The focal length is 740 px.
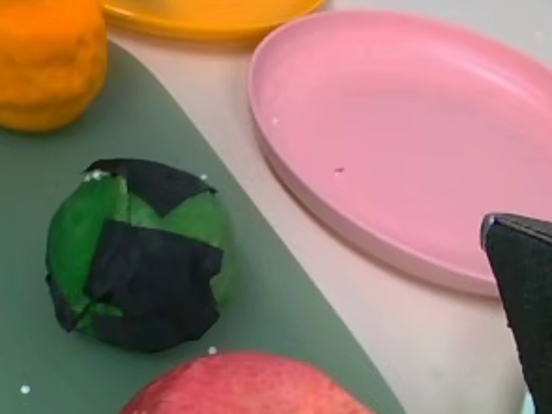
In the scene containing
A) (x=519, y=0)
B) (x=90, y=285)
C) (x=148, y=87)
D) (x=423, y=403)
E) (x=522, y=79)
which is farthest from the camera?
(x=519, y=0)

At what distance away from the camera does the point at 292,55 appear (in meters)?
0.397

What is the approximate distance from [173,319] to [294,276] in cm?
7.6

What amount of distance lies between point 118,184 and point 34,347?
0.203ft

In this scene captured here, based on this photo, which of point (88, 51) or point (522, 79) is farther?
point (522, 79)

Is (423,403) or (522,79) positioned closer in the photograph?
(423,403)

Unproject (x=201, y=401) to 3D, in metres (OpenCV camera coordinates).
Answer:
(-0.017, 0.043, 0.164)

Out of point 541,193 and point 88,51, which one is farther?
point 541,193

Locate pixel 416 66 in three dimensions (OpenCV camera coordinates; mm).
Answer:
(76, -77, 426)

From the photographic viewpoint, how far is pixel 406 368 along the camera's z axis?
0.904ft

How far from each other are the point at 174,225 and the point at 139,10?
0.682 feet

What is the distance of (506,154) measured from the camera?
1.272 ft

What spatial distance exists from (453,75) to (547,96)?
0.048 m

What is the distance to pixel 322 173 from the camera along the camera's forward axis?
33.7cm

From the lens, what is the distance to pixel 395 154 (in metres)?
0.364

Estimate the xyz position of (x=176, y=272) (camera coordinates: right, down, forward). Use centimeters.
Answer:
(-2.9, 1.9, 21.6)

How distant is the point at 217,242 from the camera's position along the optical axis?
0.225 m

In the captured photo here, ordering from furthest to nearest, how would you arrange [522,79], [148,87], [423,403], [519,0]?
[519,0] → [522,79] → [148,87] → [423,403]

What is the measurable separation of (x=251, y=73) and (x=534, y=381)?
10.68 inches

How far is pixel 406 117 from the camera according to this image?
15.37 inches

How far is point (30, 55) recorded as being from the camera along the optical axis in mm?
265

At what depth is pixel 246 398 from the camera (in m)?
0.167

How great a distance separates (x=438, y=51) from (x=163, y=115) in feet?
0.578
